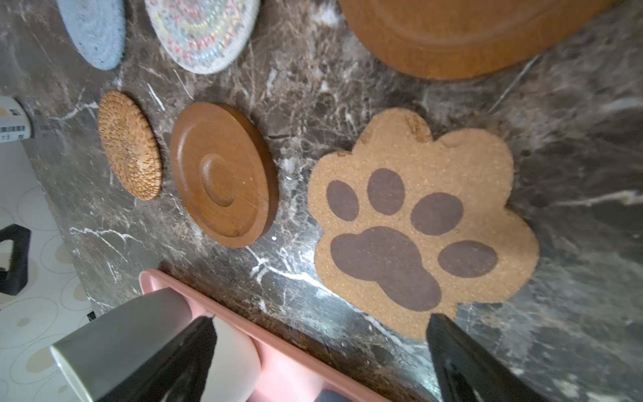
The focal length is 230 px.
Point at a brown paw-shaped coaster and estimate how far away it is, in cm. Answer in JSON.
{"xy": [423, 246], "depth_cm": 12.0}
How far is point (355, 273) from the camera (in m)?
0.147
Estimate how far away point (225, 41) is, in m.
0.137
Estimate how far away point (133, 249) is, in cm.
32.4
